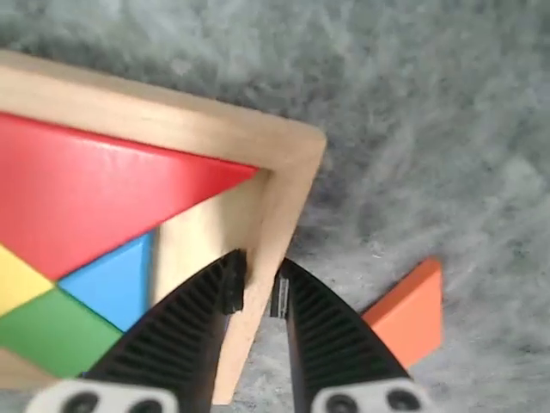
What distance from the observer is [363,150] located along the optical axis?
10.3cm

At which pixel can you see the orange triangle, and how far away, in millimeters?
(410, 315), 131 millimeters

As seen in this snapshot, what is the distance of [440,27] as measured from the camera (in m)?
0.086

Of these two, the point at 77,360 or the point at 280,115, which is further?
the point at 77,360

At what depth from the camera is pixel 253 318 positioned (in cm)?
12.7

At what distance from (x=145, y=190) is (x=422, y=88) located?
7.1 cm

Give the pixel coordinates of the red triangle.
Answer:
(94, 198)

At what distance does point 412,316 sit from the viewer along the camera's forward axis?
0.131 m

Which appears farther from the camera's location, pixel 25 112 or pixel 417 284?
pixel 417 284

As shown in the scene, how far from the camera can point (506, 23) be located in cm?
8.6

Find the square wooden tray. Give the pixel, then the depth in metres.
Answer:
(173, 120), 0.085 metres

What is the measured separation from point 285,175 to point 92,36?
5.2 centimetres

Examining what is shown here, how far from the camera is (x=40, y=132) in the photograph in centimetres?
8.4

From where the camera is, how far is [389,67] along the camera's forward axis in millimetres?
91

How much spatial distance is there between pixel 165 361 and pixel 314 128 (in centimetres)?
6.3

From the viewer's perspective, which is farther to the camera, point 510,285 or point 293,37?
point 510,285

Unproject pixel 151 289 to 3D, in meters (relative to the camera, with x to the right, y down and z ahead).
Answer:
(-0.042, 0.026, 0.122)

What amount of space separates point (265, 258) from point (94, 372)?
0.166 feet

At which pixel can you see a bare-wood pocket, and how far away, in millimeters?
[202, 237], 115 millimeters

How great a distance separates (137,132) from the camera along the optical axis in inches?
3.36

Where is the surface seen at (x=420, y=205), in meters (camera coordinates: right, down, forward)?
(0.040, 0.000, 0.114)
